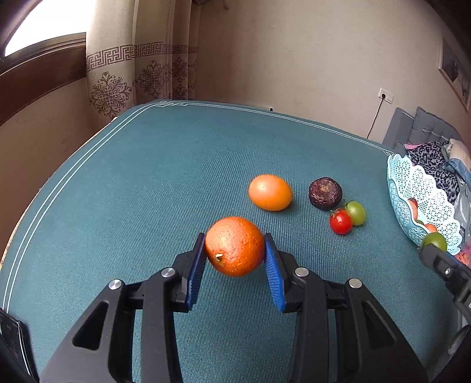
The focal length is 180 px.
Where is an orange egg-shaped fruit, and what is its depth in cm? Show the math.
Location: (268, 190)
Edge pixels: (250, 182), (290, 202)
Size in pixels = √((290 − 250)² + (202 − 182)²) = 45 px
True size ≈ 4.4 cm
Depth = focal length × true size ÷ size in pixels = 180 × 4.4 ÷ 45 = 17.6 cm
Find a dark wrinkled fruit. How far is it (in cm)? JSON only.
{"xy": [324, 190], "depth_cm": 19.2}
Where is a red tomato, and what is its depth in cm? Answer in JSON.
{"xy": [341, 224], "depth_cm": 16.4}
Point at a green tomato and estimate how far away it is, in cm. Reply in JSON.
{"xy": [355, 210], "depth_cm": 17.2}
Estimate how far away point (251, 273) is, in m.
0.138
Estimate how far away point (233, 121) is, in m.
0.337
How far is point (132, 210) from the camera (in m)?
0.165
